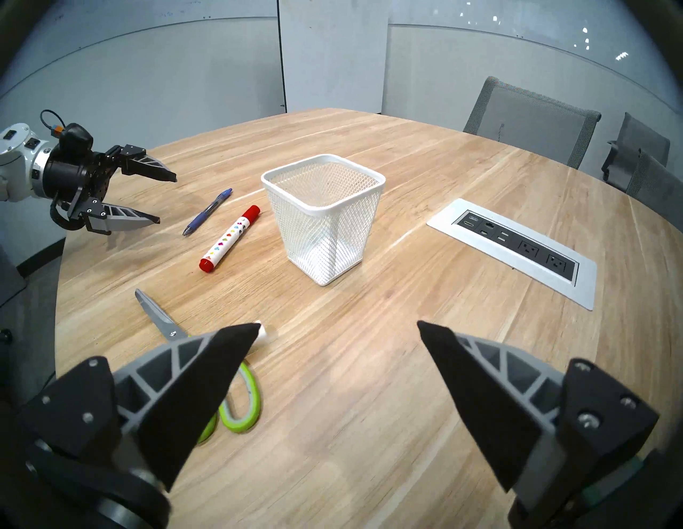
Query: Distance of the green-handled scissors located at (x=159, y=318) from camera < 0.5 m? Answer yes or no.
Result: yes
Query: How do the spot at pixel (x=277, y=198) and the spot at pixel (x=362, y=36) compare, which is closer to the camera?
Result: the spot at pixel (x=277, y=198)
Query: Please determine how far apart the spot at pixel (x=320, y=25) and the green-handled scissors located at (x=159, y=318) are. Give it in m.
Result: about 2.373 m
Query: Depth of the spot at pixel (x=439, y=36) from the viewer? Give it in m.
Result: about 1.977 m
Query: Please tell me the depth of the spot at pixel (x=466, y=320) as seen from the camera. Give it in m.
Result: about 0.259 m
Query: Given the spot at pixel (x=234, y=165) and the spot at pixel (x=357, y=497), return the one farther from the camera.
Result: the spot at pixel (x=234, y=165)
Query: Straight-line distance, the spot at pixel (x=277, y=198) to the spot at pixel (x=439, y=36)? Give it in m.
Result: about 2.747 m
